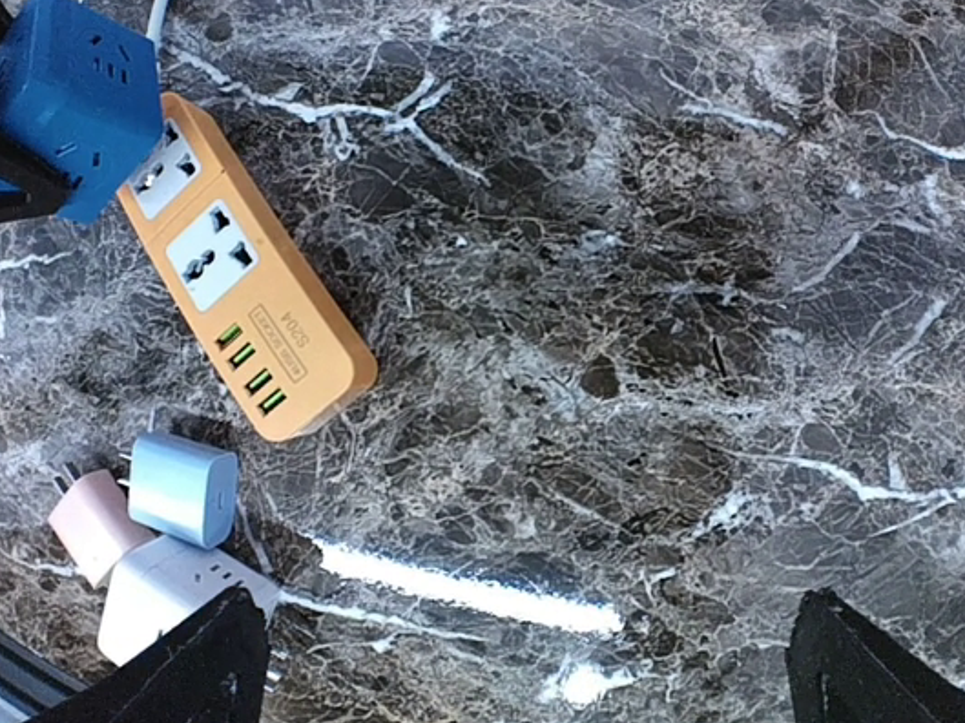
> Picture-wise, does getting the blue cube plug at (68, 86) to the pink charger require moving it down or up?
Down
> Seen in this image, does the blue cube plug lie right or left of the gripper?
Left
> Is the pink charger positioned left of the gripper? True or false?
True
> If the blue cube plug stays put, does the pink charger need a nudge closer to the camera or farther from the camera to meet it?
Closer
